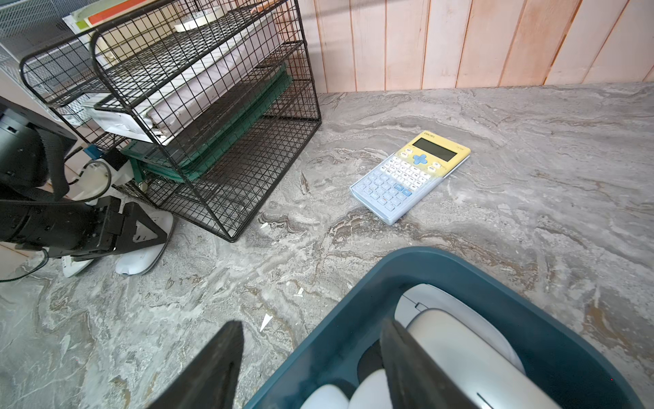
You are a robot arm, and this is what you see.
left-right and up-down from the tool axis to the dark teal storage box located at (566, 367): 16.9 centimetres right, then 7.3 centimetres down
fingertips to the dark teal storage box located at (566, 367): 18.7 centimetres
